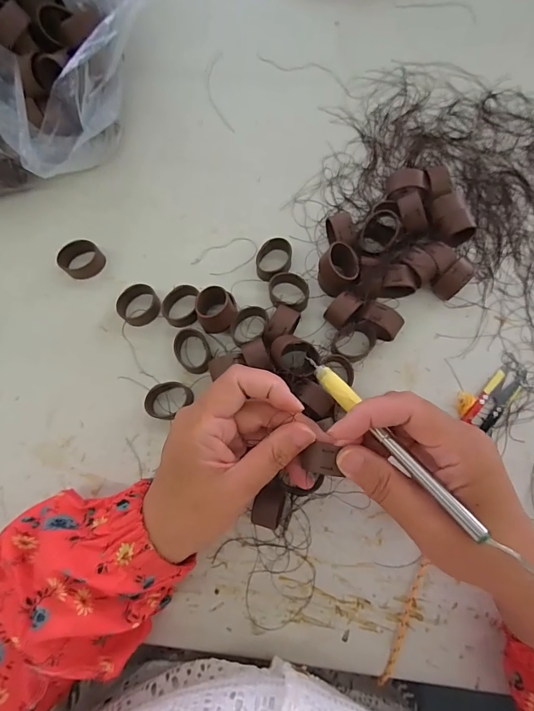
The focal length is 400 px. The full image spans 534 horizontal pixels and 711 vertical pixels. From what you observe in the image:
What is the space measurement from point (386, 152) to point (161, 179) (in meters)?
0.215

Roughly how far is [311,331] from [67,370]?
21.0 cm

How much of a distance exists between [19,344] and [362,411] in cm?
30.2

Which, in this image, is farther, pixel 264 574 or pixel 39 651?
pixel 264 574

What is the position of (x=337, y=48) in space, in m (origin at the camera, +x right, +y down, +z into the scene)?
(0.073, -0.315, 0.415)

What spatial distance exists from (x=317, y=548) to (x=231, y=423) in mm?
136

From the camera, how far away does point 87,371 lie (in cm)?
33.6

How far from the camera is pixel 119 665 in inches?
9.35

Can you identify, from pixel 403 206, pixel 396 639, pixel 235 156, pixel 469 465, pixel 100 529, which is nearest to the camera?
pixel 469 465

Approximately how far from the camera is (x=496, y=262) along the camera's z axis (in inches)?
13.81

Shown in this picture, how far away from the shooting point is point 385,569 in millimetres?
293

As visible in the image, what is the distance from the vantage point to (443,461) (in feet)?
0.666

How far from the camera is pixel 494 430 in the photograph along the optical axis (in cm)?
31.4

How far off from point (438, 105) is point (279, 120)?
0.153 metres

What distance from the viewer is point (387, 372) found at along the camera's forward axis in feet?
1.085

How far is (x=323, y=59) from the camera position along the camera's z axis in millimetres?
412

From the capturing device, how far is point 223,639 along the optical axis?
0.281m

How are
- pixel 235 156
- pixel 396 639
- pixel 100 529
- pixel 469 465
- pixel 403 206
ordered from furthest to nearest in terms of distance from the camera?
1. pixel 235 156
2. pixel 403 206
3. pixel 396 639
4. pixel 100 529
5. pixel 469 465

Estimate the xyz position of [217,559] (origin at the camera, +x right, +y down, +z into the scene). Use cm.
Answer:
(-3.7, 15.4, 29.6)

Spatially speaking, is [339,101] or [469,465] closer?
[469,465]

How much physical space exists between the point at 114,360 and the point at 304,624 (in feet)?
0.830

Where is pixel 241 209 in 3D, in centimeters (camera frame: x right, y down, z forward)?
(-2.4, -13.7, 37.6)

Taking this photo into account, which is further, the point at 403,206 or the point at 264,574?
the point at 403,206
